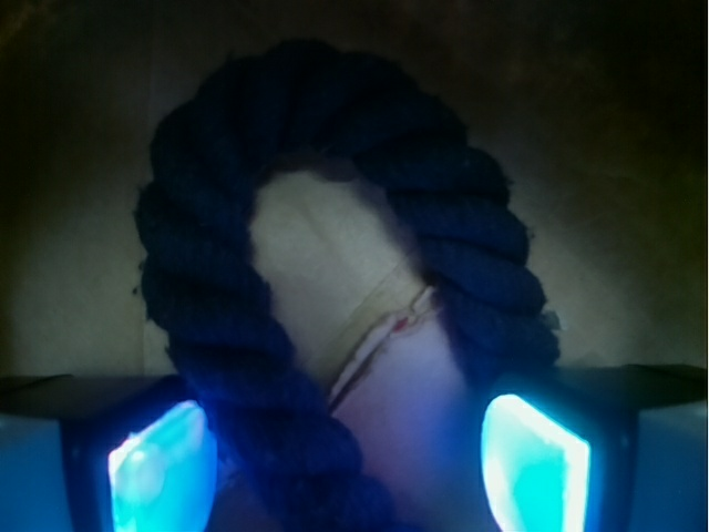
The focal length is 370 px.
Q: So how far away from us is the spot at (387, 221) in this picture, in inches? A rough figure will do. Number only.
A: 3
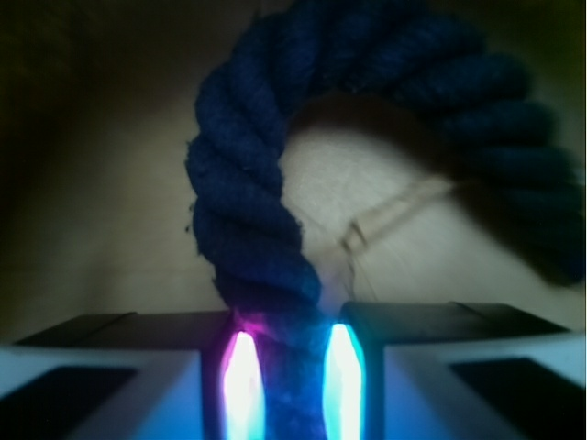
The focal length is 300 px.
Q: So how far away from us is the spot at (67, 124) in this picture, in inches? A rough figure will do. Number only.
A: 3
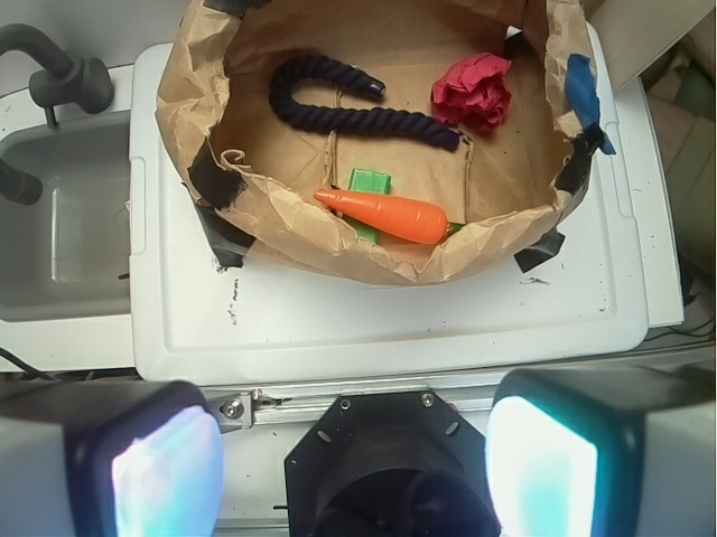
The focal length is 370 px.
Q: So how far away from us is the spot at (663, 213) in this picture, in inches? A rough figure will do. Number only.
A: 11
